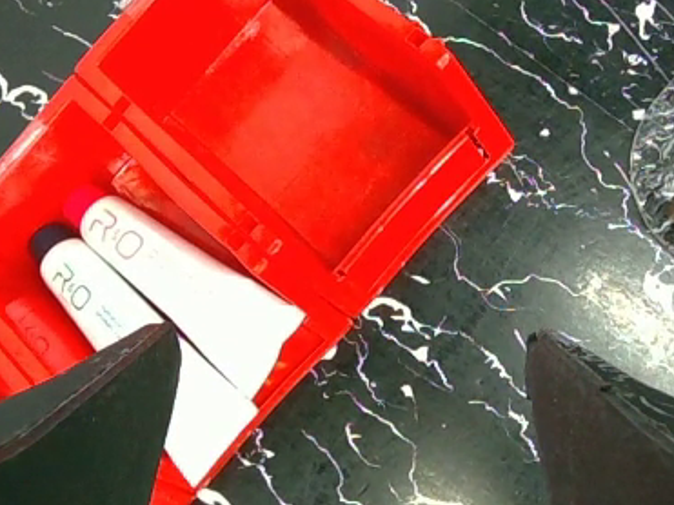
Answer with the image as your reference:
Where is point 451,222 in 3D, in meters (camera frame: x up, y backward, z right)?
(0.016, -0.380, 0.062)

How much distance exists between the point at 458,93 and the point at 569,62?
3.60 inches

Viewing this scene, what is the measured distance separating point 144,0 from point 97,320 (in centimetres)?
16.2

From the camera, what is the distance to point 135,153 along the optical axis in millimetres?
340

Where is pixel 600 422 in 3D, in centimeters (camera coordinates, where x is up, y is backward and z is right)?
(-2.5, -10.1, 3.8)

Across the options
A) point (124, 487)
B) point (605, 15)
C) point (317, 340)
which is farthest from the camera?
point (605, 15)

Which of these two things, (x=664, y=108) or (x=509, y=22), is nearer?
(x=664, y=108)

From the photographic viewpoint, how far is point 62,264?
0.387 m

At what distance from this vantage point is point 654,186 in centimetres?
35.9

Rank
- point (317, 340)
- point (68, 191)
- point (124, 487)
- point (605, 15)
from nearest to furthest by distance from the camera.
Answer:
point (124, 487) → point (317, 340) → point (605, 15) → point (68, 191)

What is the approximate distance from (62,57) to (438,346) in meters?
0.292

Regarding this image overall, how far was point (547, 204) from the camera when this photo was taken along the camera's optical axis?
37.0cm

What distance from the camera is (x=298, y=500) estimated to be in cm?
38.1

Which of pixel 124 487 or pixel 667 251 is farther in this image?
pixel 667 251

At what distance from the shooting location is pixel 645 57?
36.7 cm

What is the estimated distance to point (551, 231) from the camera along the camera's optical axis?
0.368m

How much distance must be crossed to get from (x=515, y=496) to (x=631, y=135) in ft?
0.644

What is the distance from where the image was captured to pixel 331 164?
0.396 m

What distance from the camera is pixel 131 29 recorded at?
13.72 inches

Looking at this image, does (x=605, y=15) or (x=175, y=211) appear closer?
(x=605, y=15)

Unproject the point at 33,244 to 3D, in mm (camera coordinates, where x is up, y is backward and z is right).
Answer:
(5, -402, -171)

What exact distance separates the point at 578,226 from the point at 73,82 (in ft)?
0.872

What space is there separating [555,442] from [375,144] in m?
0.284
